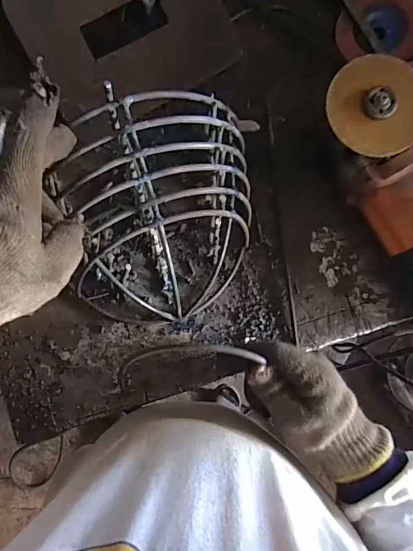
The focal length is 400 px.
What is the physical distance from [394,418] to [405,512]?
1115 mm

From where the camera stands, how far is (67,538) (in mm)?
204

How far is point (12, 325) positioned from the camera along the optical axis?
0.40 meters

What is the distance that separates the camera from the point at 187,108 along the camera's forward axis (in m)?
0.50

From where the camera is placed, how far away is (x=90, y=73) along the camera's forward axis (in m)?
0.47

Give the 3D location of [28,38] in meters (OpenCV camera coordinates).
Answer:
(-0.193, -0.244, 0.461)

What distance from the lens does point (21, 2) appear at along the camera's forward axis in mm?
464

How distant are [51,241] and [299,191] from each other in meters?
0.31

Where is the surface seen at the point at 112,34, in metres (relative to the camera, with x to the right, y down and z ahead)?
(-0.107, -0.255, 0.484)

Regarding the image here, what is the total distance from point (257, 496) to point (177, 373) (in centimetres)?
17.8

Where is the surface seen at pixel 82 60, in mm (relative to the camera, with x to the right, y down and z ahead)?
(-138, -226, 472)

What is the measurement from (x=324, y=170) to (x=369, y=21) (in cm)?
17.2

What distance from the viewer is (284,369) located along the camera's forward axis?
0.33 meters

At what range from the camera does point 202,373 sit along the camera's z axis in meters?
0.42

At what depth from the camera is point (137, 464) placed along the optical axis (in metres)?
0.27

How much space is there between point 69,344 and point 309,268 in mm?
280

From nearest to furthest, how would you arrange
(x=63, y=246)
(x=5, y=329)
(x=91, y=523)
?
(x=91, y=523) < (x=63, y=246) < (x=5, y=329)

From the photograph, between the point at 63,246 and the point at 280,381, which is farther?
the point at 280,381

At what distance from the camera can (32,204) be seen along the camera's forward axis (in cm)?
27.5

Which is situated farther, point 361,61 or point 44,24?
point 44,24

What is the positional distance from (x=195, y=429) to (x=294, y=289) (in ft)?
0.69

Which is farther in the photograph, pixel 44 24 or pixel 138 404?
pixel 44 24

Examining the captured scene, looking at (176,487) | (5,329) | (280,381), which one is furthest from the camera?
(5,329)
